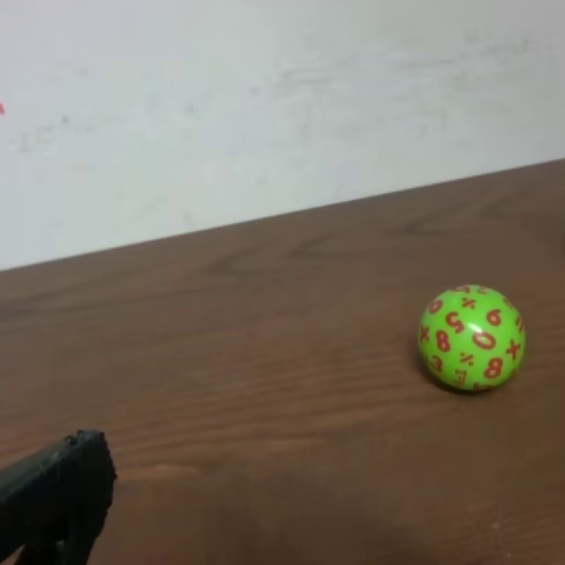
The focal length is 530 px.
Looking at the gripper, is the green numbered ball off to its left or its right? -> Pretty sure it's right.
10 centimeters forward along the gripper axis — would that still leave it short of the green numbered ball? Answer yes or no. -> Yes.
